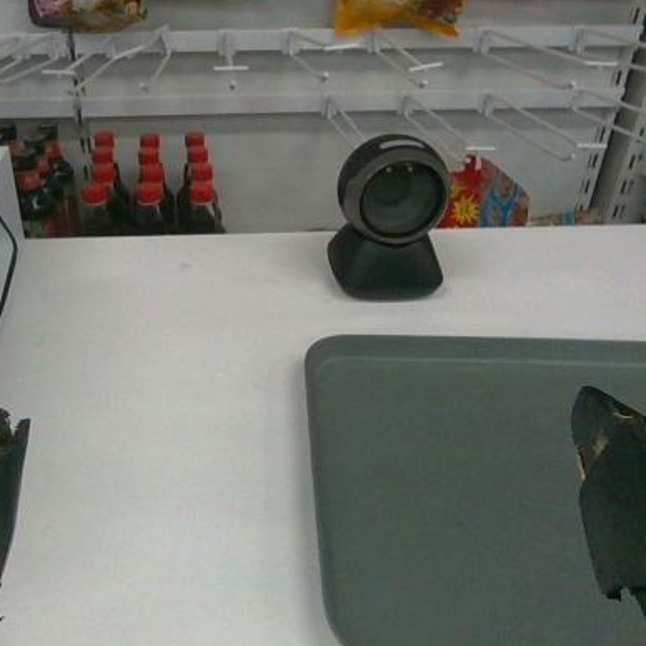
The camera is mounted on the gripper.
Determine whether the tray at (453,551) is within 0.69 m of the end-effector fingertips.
Yes
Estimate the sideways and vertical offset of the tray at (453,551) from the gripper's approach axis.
Right: 0.112 m / down: 0.244 m
